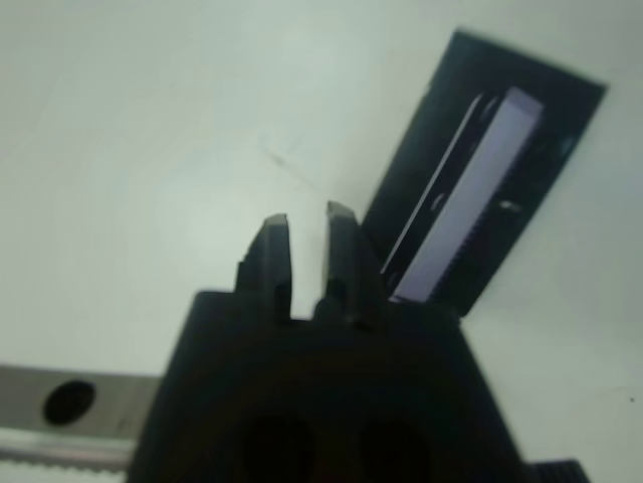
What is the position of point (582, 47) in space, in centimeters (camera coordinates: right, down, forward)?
(10.9, -7.6, 11.1)

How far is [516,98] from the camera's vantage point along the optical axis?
0.118 metres

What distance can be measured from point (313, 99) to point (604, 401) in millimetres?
200

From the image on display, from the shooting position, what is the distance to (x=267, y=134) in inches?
5.91

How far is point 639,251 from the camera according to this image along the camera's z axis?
0.119 m

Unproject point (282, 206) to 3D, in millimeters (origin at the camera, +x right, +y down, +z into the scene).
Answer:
(-11, -19, 156)

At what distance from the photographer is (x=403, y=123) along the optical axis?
133mm

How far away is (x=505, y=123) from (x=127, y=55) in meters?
0.191

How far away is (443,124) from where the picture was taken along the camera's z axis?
12.7 cm

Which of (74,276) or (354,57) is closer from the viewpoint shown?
(354,57)

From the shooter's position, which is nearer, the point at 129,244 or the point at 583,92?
the point at 583,92

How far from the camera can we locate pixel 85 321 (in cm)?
21.4

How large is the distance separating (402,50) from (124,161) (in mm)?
160

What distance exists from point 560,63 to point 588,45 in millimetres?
12

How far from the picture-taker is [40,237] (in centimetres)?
20.7

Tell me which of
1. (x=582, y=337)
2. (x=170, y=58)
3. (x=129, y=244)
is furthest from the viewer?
(x=129, y=244)

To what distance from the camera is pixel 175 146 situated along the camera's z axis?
6.48 inches

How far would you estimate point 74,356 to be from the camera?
226mm

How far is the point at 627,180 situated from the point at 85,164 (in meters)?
0.275

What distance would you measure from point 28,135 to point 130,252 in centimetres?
10.3

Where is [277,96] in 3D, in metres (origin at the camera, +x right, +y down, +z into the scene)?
(-0.013, -0.072, 0.145)

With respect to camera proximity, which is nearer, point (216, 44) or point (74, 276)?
point (216, 44)

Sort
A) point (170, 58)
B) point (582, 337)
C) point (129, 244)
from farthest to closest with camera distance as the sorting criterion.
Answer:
point (129, 244) > point (170, 58) > point (582, 337)
